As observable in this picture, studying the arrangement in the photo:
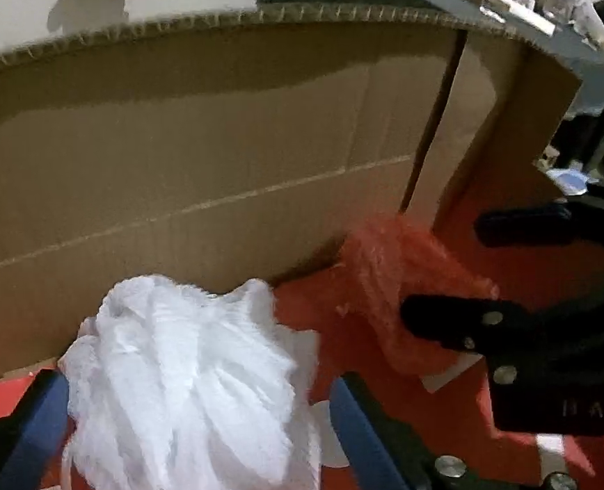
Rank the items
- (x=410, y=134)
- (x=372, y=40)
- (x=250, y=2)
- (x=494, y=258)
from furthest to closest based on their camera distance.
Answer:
(x=250, y=2) → (x=494, y=258) → (x=410, y=134) → (x=372, y=40)

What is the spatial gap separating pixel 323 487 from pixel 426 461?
9.6 centimetres

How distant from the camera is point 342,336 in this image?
0.20m

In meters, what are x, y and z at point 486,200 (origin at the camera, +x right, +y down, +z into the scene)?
(0.116, -0.028, 0.251)

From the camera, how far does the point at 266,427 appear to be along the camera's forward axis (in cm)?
10.9

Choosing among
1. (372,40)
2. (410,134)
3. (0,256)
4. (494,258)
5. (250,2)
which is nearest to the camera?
(0,256)

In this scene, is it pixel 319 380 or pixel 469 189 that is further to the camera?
pixel 469 189

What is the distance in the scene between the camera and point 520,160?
223 mm

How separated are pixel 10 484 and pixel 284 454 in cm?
7.3

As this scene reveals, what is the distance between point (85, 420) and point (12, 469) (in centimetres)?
3.1

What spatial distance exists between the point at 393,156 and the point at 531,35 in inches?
32.19

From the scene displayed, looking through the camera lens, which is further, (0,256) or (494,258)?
(494,258)

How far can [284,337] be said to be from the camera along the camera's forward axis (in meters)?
0.14

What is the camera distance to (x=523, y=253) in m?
0.23

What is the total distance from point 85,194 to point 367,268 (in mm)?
122

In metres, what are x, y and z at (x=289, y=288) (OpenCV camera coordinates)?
(-0.006, 0.022, 0.214)

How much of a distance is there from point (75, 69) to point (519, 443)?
0.24 m

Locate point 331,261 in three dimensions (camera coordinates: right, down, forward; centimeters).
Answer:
(1.6, 0.8, 22.4)

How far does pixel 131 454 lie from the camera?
8.8 centimetres

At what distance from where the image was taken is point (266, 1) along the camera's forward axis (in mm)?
1016

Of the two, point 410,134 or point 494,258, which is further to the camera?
point 494,258

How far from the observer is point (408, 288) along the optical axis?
17.8 cm

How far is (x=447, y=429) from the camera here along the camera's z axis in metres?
0.19
